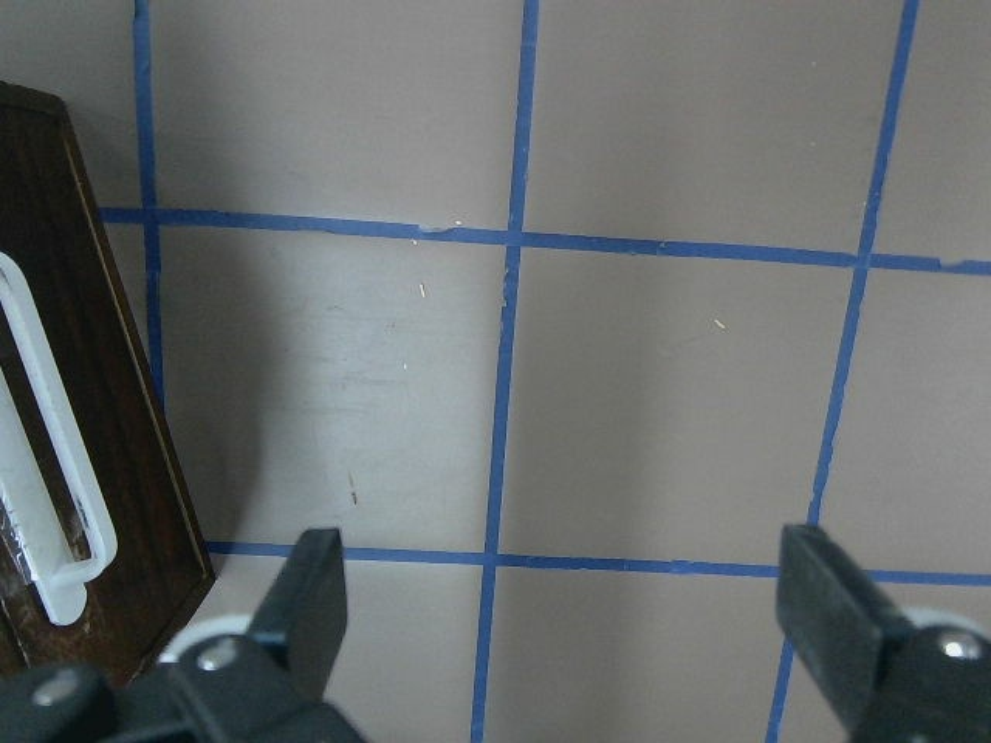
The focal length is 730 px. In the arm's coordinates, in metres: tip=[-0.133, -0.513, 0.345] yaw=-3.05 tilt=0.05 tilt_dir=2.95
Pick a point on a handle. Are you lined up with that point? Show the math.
Handle: at (59, 576)
Where the gripper would land: (511, 317)
Gap right in the image ≈ -0.225 m
Gap up in the image ≈ -0.098 m
Image right, in the arm's axes = (cos(yaw), sin(yaw)) = (cos(-3.05), sin(-3.05)) = (-0.996, -0.091)
Image up, in the arm's axes = (-sin(yaw), cos(yaw)) = (0.091, -0.996)
Move = gap right · image right + gap up · image up = -0.225 · (-0.996, -0.091) + (-0.098) · (0.091, -0.996) = (0.215, 0.118) m
New position = tip + move = (-0.133, -0.513) + (0.215, 0.118) = (0.082, -0.395) m
Length of the move = √(0.215² + 0.118²) = 0.245 m
Lined up (within 0.02 m)? 0.245 ≥ 0.02, so no
